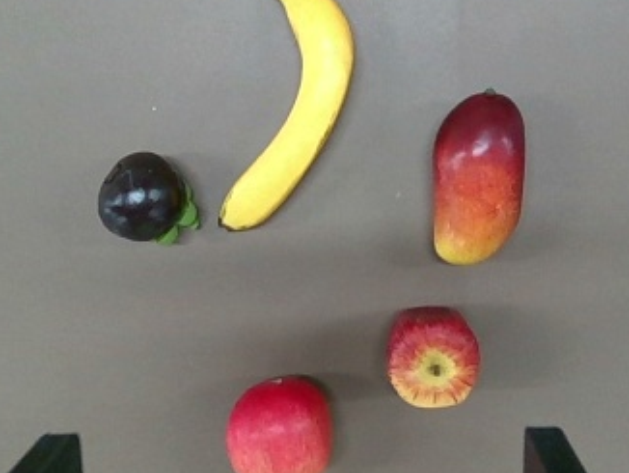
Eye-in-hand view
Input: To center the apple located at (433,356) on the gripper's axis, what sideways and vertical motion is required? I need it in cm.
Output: right by 6.2, down by 9.7
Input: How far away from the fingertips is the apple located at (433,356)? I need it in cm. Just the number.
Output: 35.5
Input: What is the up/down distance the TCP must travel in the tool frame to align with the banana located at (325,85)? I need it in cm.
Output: up by 8.5
